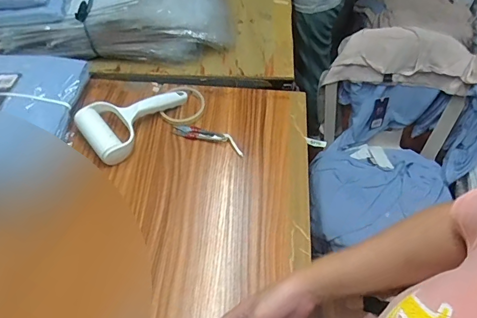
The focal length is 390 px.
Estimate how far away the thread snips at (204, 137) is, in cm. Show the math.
Edge pixels: (173, 128), (242, 152)
Actual size: about 13.1 cm
Apparent size = sqrt((242 - 173)^2 + (152 - 128)^2) = 73 px
Distance = focal length * actual size / apparent size = 390 * 13.1 / 73 = 70.0 cm
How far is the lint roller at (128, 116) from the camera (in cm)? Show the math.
Edge pixels: (104, 163), (182, 90)
Actual size: about 19.1 cm
Apparent size = sqrt((182 - 104)^2 + (163 - 90)^2) = 107 px
Distance = focal length * actual size / apparent size = 390 * 19.1 / 107 = 69.6 cm
